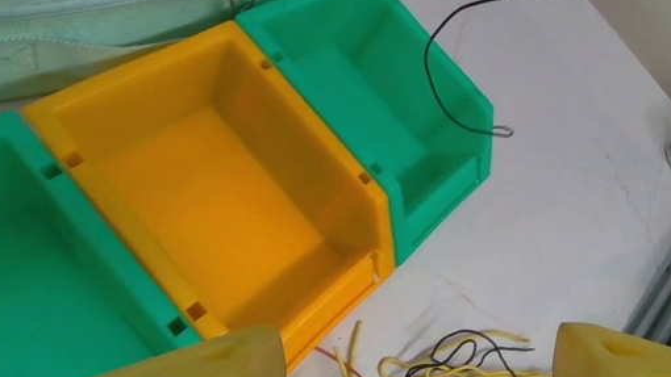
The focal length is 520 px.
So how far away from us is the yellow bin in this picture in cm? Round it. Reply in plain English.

About 34 cm from the camera.

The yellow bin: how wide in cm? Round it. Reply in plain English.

About 12 cm across.

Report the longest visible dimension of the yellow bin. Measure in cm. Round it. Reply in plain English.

close to 18 cm

